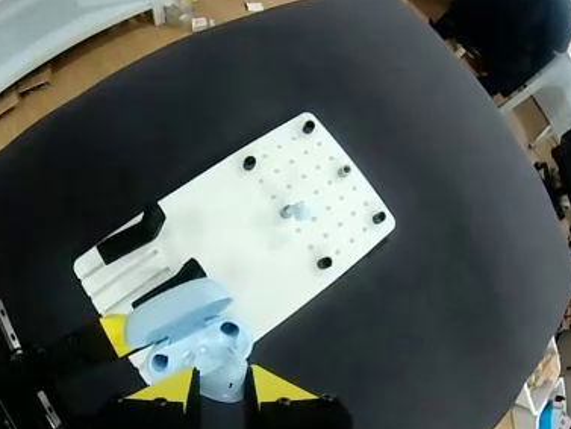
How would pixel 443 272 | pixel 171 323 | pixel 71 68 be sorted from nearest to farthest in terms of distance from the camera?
pixel 171 323
pixel 443 272
pixel 71 68

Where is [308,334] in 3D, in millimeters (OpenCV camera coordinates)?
(24, 112, 289)

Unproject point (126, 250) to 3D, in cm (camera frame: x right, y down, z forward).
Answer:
(-13.6, 2.9, 25.1)

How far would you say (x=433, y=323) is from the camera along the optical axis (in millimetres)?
325

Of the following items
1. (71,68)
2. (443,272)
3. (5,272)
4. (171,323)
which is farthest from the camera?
(71,68)

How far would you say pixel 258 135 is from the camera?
335 mm

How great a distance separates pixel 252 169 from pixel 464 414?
1.307ft

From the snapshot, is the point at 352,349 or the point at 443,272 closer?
the point at 352,349

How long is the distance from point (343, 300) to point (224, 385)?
205 mm

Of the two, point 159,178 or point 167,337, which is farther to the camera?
point 159,178

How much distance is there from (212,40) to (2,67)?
131.1 centimetres

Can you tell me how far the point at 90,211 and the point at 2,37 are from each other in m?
1.589

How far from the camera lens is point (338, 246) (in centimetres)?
31.5

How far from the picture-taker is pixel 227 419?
24.9 centimetres

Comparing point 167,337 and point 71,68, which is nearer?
point 167,337

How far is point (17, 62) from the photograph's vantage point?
2.973ft

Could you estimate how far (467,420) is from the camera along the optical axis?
0.306m

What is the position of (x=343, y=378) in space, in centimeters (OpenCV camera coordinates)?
(6.2, 15.8, 28.5)

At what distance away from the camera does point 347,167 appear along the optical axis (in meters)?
0.333

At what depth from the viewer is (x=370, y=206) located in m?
0.336

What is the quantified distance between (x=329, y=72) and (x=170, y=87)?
7.82 inches

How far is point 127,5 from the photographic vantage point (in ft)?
3.550

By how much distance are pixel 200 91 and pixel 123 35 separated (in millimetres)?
1289
